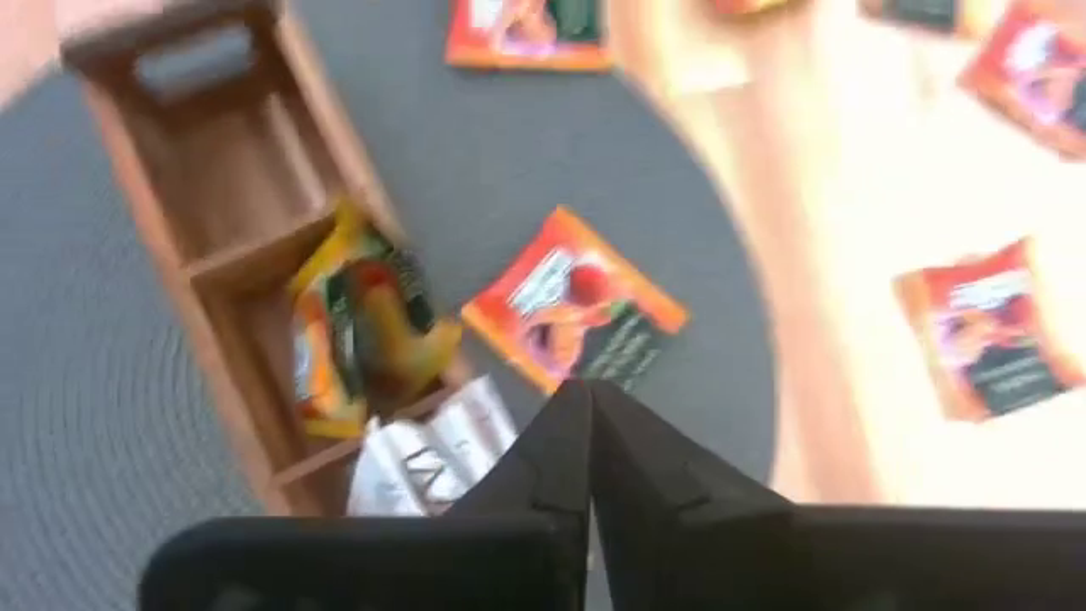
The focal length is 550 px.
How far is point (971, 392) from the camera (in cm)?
25.3
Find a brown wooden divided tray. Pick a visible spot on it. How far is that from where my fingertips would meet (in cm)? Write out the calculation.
Where the fingertips would meet: pixel (591, 402), depth ≈ 10.9 cm
Brown wooden divided tray: pixel (235, 150), depth ≈ 23.5 cm
Ahead = object depth - fingertip depth = 23.5 - 10.9 = 12.6 cm
Right of the fingertips ≈ -14.1 cm
Down from the fingertips ≈ -8.7 cm
Straight-line distance = √(ahead² + right² + down²) = √(12.6² + (-14.1)² + (-8.7)²) = 20.8 cm
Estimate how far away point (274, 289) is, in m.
0.22
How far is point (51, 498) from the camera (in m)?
0.21
